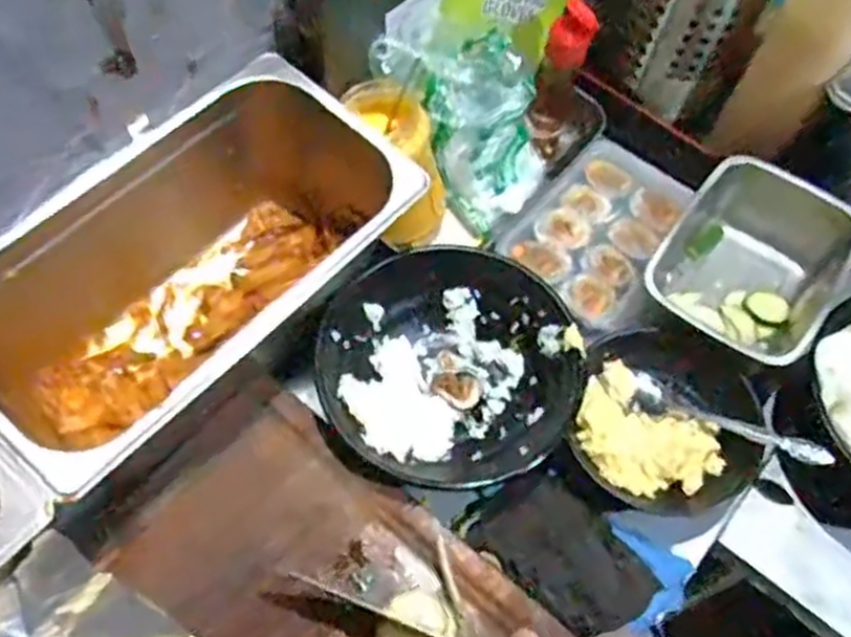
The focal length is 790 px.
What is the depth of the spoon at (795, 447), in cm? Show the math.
Opposite edges: (633, 392), (836, 459)
Physical size across the line of sight ≈ 15.8 cm
Size in pixels = √((836 − 633)² + (459 − 392)²) = 214 px
Depth = focal length × physical size ÷ size in pixels = 790 × 15.8 ÷ 214 = 58.3 cm
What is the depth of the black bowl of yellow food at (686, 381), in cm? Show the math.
Opposite edges: (570, 449), (770, 449)
Physical size across the line of sight ≈ 15.2 cm
Size in pixels = 770 − 570 = 200 px
Depth = focal length × physical size ÷ size in pixels = 790 × 15.2 ÷ 200 = 60.0 cm
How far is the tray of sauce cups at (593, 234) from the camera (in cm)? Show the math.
Opposite edges: (533, 204), (679, 324)
Physical size across the line of sight ≈ 16.8 cm
Size in pixels = √((679 − 533)² + (324 − 204)²) = 189 px
Depth = focal length × physical size ÷ size in pixels = 790 × 16.8 ÷ 189 = 70.2 cm
